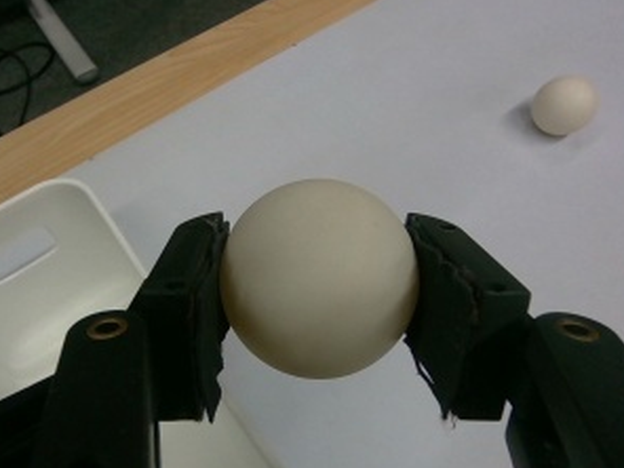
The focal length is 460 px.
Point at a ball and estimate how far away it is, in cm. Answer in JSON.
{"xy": [566, 102], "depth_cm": 30.4}
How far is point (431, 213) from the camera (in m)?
0.305
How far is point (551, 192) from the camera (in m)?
0.306
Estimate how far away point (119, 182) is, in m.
0.336
